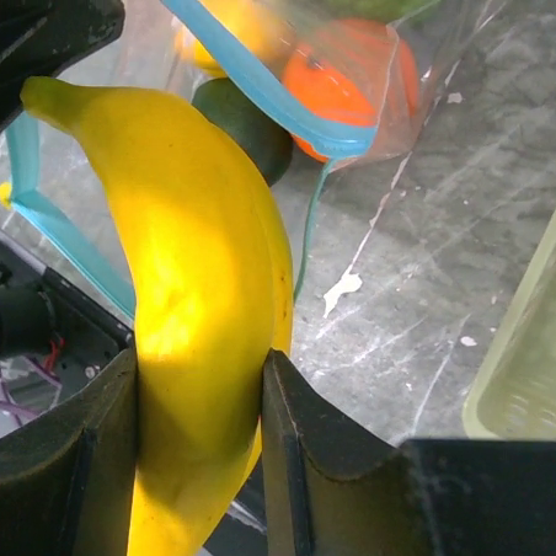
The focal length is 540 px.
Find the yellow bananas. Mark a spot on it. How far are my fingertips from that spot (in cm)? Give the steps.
Where the fingertips would meet: at (206, 359), depth ≈ 14.9 cm
Yellow bananas: at (201, 283), depth ≈ 12.1 cm
Forward = object depth - fingertip depth = 12.1 - 14.9 = -2.8 cm
Right of the fingertips ≈ 0.0 cm
Down from the fingertips ≈ -2.1 cm
Straight-line distance = sqrt(forward^2 + right^2 + down^2) = sqrt((-2.8)^2 + 0.0^2 + (-2.1)^2) = 3.5 cm
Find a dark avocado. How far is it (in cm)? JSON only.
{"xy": [246, 123], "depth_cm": 29.5}
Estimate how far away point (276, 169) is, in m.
0.318
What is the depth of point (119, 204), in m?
0.125
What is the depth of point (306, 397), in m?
0.103
